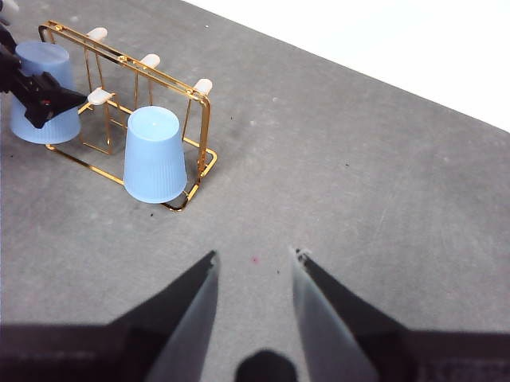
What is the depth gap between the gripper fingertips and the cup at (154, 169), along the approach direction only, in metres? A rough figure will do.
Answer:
0.30 metres.
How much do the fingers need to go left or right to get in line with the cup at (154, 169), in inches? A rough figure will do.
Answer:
5 inches left.
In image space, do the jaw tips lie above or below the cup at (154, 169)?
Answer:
Below.
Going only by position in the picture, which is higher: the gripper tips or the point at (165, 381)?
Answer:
The gripper tips.
